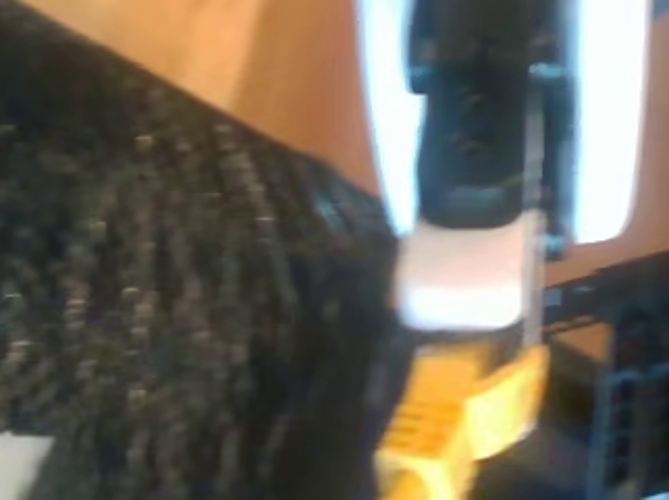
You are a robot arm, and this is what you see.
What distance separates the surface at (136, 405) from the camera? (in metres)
0.562
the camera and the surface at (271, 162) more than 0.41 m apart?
yes
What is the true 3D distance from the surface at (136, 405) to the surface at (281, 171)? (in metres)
0.140
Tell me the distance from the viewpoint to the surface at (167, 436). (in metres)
0.569
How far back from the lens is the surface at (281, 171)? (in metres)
0.632
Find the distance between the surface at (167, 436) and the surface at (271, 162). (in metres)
0.144
